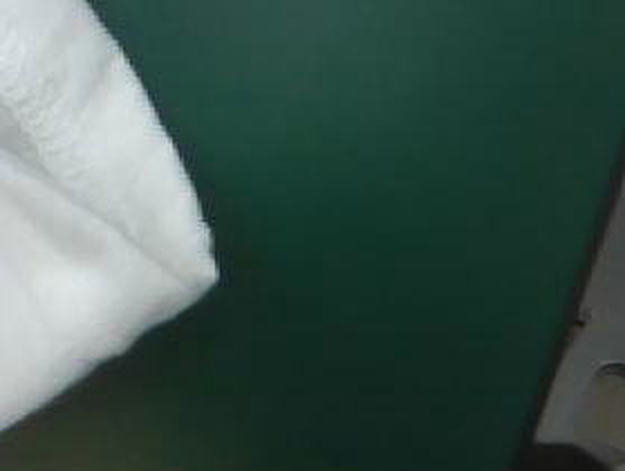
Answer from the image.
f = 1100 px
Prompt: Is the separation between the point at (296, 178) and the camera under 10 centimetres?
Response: no

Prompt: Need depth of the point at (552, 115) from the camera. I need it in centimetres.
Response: 17.0 centimetres.

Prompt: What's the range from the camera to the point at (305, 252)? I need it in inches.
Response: Approximately 6.6 inches.

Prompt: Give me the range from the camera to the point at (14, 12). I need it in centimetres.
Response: About 15.3 centimetres from the camera.

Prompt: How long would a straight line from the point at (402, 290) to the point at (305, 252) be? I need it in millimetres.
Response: ~16 millimetres

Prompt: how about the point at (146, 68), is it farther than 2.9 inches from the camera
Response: yes

